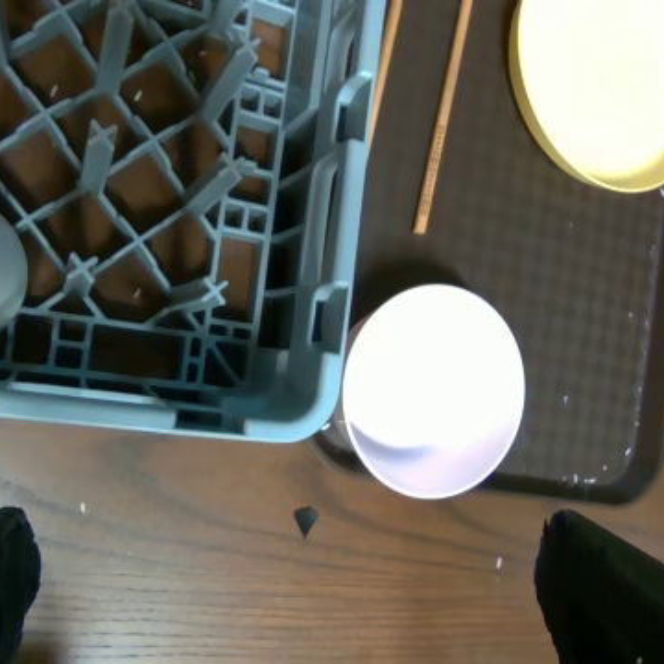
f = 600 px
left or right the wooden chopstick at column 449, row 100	Right.
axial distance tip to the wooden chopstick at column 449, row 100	35 cm.
